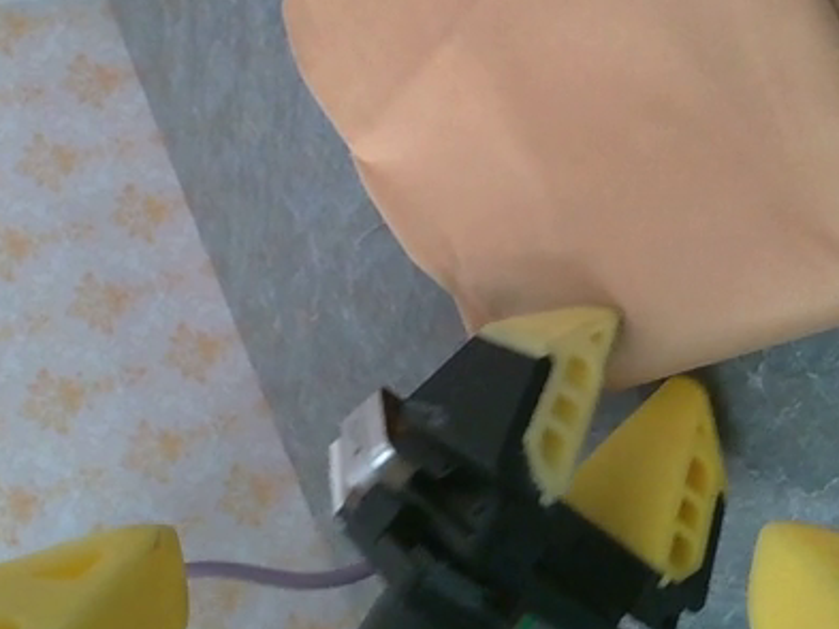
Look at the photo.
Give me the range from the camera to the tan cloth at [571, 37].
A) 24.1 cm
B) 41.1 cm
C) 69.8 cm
A)
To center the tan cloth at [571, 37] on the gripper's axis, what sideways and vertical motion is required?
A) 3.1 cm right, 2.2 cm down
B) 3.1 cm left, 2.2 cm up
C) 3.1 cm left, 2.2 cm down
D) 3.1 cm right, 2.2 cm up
D)
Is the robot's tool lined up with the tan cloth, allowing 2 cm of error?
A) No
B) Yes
A)
